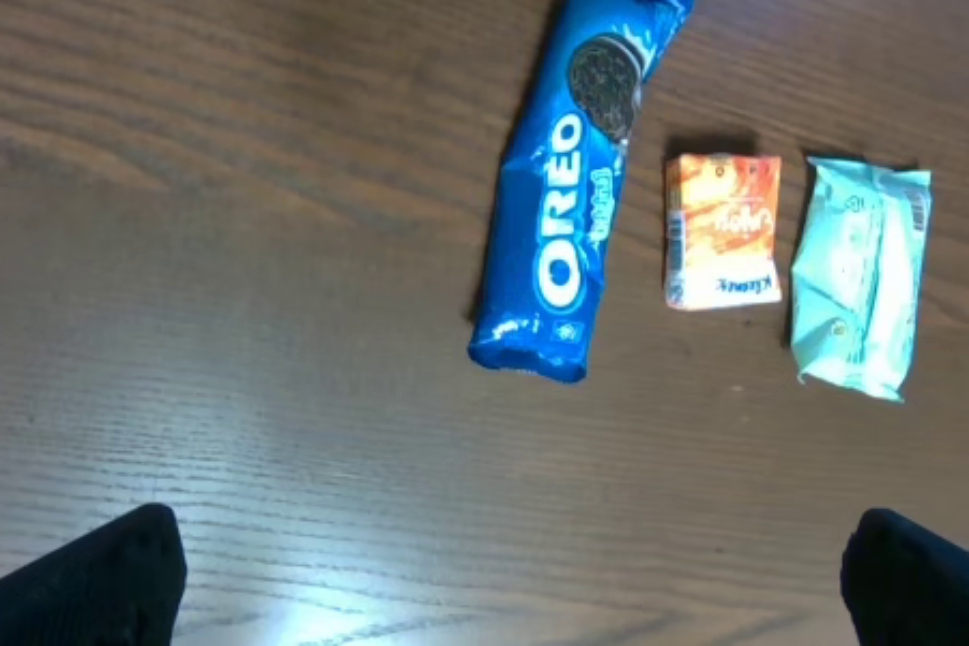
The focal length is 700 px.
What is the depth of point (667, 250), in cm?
35.7
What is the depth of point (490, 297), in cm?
31.5
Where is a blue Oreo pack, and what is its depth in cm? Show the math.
Location: (626, 11)
Opposite edges: (510, 145), (621, 177)
Span in pixels = √((621 − 510)² + (177 − 145)²) = 116 px
Physical span ≈ 5.3 cm
Depth = focal length × physical span / span in pixels = 700 × 5.3 / 116 = 32.0 cm
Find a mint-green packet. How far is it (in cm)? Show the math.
Location: (860, 256)
Opposite edges: (842, 385), (870, 166)
Span in pixels = √((870 − 842)² + (385 − 166)²) = 221 px
Physical span ≈ 11.7 cm
Depth = focal length × physical span / span in pixels = 700 × 11.7 / 221 = 37.1 cm
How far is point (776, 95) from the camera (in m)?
0.37
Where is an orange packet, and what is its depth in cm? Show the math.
Location: (722, 187)
Opposite edges: (722, 155), (722, 305)
Span in pixels = 305 − 155 = 150 px
Physical span ≈ 7.2 cm
Depth = focal length × physical span / span in pixels = 700 × 7.2 / 150 = 33.6 cm
